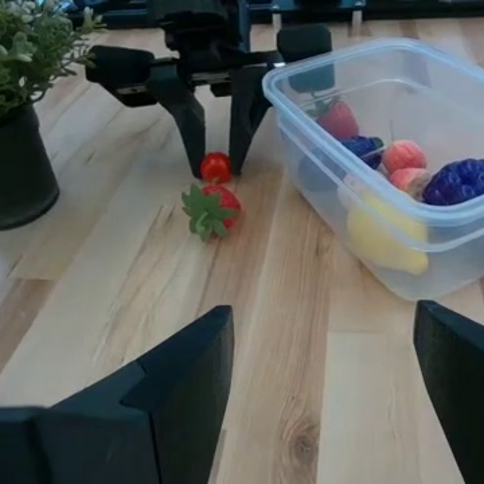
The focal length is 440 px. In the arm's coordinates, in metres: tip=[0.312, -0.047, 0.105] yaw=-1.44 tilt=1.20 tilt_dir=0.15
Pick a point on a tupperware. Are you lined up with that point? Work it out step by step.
Tupperware: pixel (425, 98)
Where the gripper would land if lowered vertically: below the image
Offset right in the image ≈ 0.089 m
Offset up in the image ≈ 0.229 m
Image right, in the arm's axes = (cos(yaw), sin(yaw)) = (cos(-1.44), sin(-1.44)) = (0.130, -0.991)
Image up, in the arm's axes = (-sin(yaw), cos(yaw)) = (0.991, 0.130)
Move = offset right * image right + offset up * image up = 0.089 * (0.130, -0.991) + 0.229 * (0.991, 0.130) = (0.239, -0.058) m
Target = tip + move = (0.312, -0.047) + (0.239, -0.058) = (0.551, -0.105) m
Distance to move = sqrt(0.239^2 + (-0.058)^2) = 0.246 m
Lined up (within 0.02 m)? 0.246 >= 0.02, so no
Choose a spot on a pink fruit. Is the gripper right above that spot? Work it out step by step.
Pink fruit: pixel (404, 155)
Where the gripper would land if lowered vertically: below the image
Offset right in the image ≈ 0.073 m
Offset up in the image ≈ 0.203 m
Image right, in the arm's axes = (cos(yaw), sin(yaw)) = (cos(-1.44), sin(-1.44)) = (0.130, -0.991)
Image up, in the arm's axes = (-sin(yaw), cos(yaw)) = (0.991, 0.130)
Move = offset right * image right + offset up * image up = 0.073 * (0.130, -0.991) + 0.203 * (0.991, 0.130) = (0.211, -0.046) m
Target = tip + move = (0.312, -0.047) + (0.211, -0.046) = (0.523, -0.093) m
Distance to move = sqrt(0.211^2 + (-0.046)^2) = 0.216 m
Lined up (within 0.02 m)? 0.216 >= 0.02, so no
